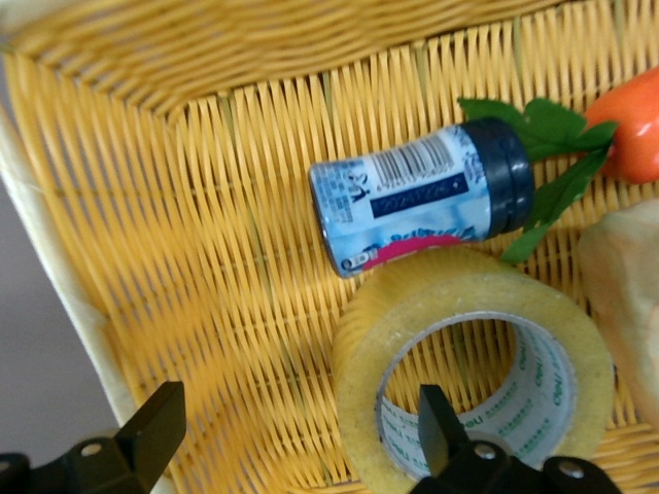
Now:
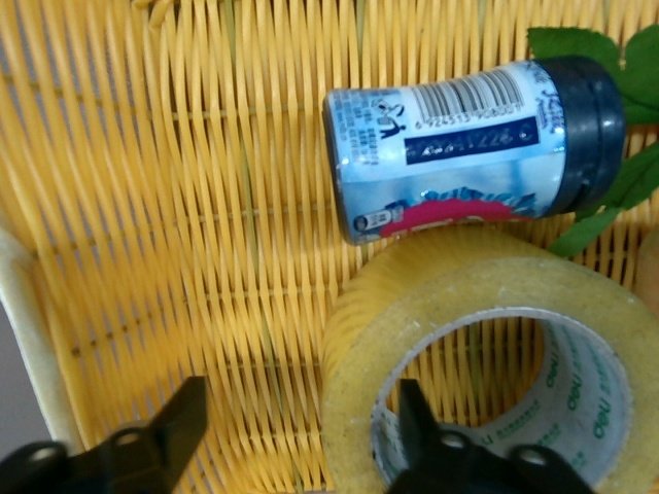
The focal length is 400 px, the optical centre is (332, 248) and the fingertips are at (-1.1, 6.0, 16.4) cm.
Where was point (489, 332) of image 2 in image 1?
[469, 331]
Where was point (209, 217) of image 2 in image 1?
[228, 266]
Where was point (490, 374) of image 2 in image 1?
[475, 364]
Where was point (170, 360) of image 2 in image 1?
[210, 386]
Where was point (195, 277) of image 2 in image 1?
[222, 315]
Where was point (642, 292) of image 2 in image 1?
[584, 283]
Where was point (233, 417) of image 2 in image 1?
[266, 427]
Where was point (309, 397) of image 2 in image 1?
[327, 402]
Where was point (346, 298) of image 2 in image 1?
[346, 318]
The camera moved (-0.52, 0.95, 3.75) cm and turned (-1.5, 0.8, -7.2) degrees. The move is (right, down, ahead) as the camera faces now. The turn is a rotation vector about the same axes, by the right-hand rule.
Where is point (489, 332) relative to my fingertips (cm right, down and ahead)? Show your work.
Same point in image 1: (469, 331)
Lens distortion: small
Corrected for the turn = (469, 331) rotated by (1.5, -0.8, 7.2) degrees = (451, 336)
Parallax in x = 451 − 489 = -38 px
Pixels from centre = 451 − 332 = 119 px
Depth = (focal length × move right − pixels from centre × move ahead) / parallax = (400 × (-0.52) − 119 × 3.75) / (-38) = (-208 − 446.25) / (-38) = -654.25 / (-38) = 17.2 cm
Right of the camera = (x − centre x) × depth / focal length = (489 − 332) × 17.2 / 400 = 6.8 cm
Down from the camera = (y − centre y) × depth / focal length = (332 − 248) × 17.2 / 400 = 3.6 cm
From the fingertips = (right, down, depth) − fingertips = (6.8, 3.6, 17.2) − (-1.1, 6.0, 16.4) = (7.9, -2.4, 0.8) cm
If I closed now, would that point be between the fingertips? no
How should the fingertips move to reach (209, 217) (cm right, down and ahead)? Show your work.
Same point in image 1: (228, 266)
Lens distortion: small
Corrected for the turn = (228, 266) rotated by (1.5, -0.8, 7.2) degrees = (221, 242)
Parallax in y = 242 − 217 = 25 px
Pixels from centre = 242 − 248 = -6 px
Depth = (focal length × move down − pixels from centre × move ahead) / parallax = (400 × 0.95 − (-6) × 3.75) / 25 = (380 − (-22.5)) / 25 = 402.5 / 25 = 16.1 cm
Right of the camera = (x − centre x) × depth / focal length = (209 − 332) × 16.1 / 400 = -5.0 cm
Down from the camera = (y − centre y) × depth / focal length = (217 − 248) × 16.1 / 400 = -1.2 cm
From the fingertips = (right, down, depth) − fingertips = (-5.0, -1.2, 16.1) − (-1.1, 6.0, 16.4) = (-3.9, -7.2, -0.3) cm
If I closed now, would that point be between the fingertips? no
